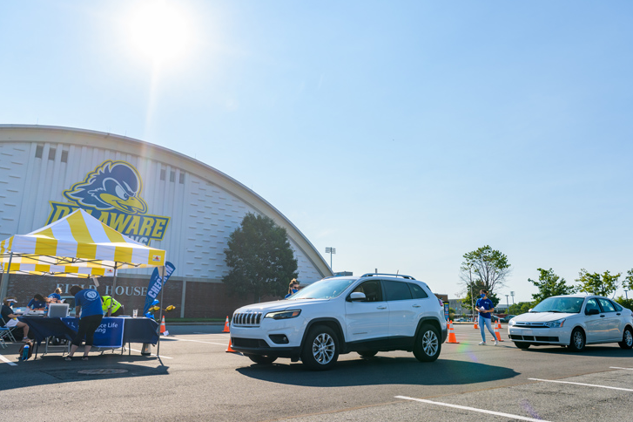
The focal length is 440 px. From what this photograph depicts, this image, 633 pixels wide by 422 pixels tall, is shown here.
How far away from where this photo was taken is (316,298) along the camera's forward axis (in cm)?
864

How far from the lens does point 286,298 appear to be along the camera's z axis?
10127mm

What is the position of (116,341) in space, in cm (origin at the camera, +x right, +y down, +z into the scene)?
(-458, 298, 1005)

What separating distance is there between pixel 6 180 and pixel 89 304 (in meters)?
27.4

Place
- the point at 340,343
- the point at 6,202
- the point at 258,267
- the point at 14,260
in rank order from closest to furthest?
the point at 340,343, the point at 14,260, the point at 6,202, the point at 258,267

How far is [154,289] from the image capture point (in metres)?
13.4

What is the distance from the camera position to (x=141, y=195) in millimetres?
36330

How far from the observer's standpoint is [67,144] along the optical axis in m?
33.6

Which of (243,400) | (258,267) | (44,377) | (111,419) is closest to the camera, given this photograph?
(111,419)

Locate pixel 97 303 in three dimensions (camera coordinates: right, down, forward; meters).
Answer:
(-4.68, 1.99, 9.39)

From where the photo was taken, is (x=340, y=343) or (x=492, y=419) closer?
(x=492, y=419)

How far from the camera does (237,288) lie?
38.9 meters

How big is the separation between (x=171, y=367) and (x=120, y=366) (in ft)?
3.34

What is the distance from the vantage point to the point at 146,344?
35.3 ft

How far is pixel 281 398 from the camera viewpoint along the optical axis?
18.5ft

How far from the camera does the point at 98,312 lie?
9.34 metres

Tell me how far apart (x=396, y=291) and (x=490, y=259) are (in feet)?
200

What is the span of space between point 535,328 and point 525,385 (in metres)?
6.83

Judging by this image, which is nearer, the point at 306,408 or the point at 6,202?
the point at 306,408

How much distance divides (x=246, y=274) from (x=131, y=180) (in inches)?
492

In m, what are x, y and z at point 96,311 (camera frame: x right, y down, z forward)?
(-4.68, 2.14, 9.31)

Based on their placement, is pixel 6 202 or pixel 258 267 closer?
pixel 6 202

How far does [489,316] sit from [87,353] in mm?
11800
